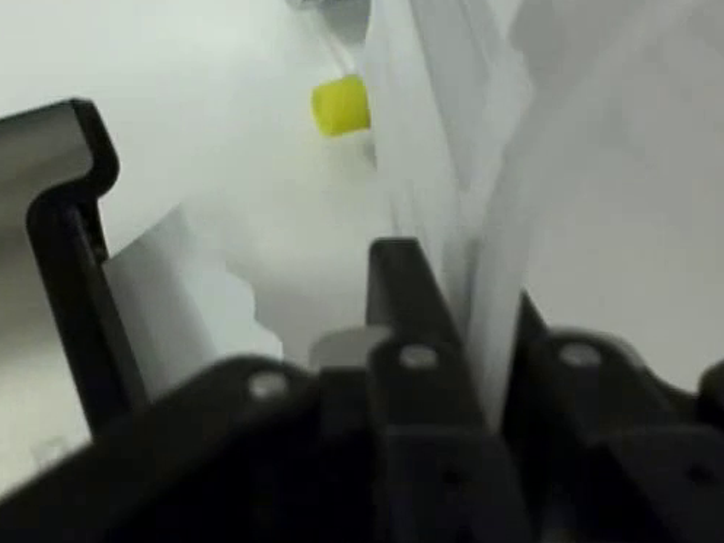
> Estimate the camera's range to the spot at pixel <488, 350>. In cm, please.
14.7
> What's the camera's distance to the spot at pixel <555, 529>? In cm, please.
13.1
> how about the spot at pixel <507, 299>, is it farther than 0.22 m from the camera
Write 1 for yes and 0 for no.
0
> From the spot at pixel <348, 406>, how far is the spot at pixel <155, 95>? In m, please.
0.565
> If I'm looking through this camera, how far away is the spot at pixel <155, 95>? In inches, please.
26.1
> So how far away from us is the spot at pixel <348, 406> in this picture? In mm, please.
127
